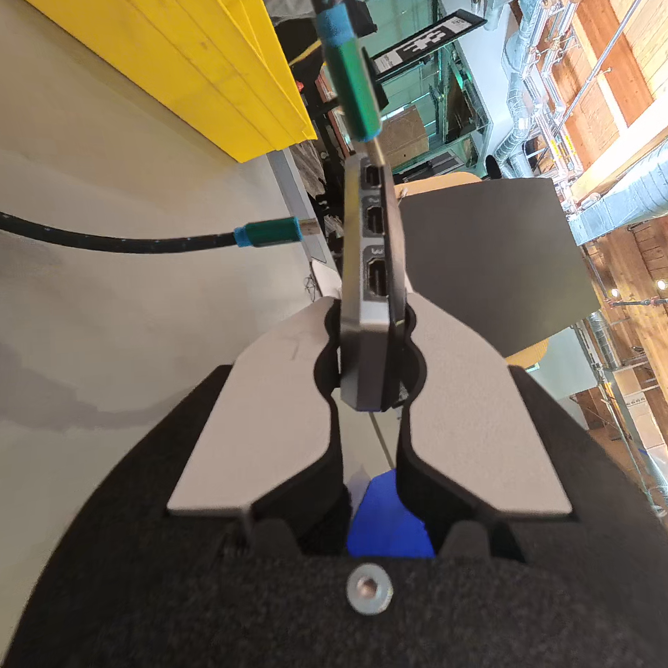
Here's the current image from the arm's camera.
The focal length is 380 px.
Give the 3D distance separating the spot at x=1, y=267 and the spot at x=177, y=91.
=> About 10.0 inches
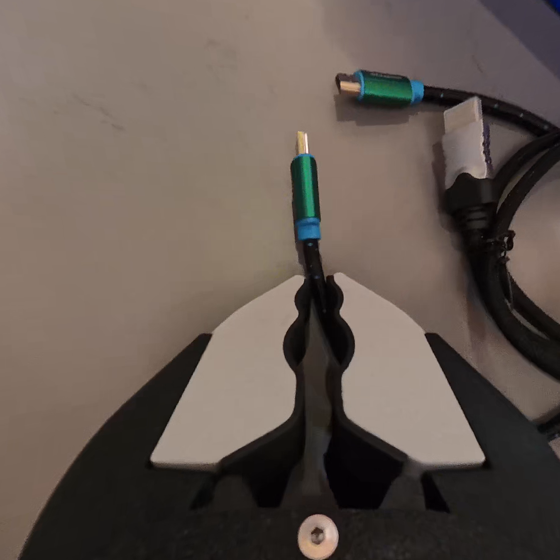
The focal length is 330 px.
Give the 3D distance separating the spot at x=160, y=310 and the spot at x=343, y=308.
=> About 3.4 inches
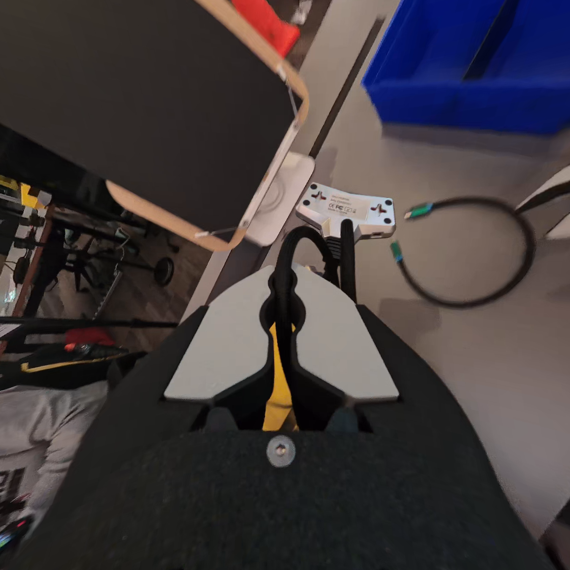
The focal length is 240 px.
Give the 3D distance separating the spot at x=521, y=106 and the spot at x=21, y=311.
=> About 105.5 inches
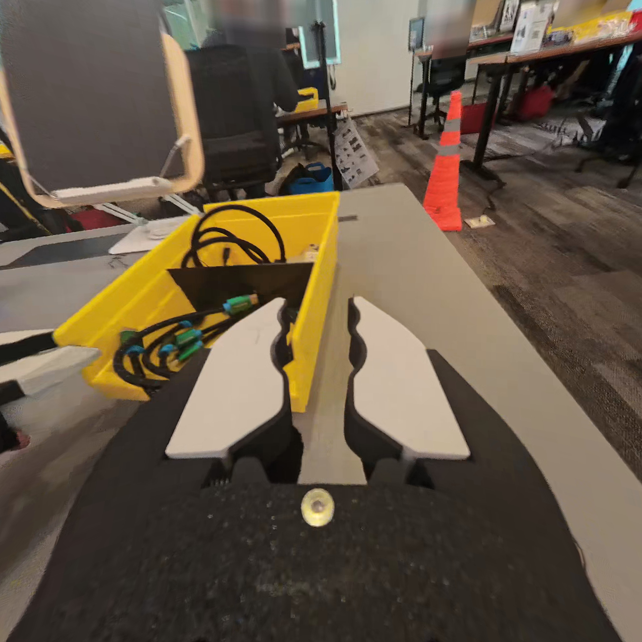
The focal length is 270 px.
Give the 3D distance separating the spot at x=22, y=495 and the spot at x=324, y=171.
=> About 99.2 inches
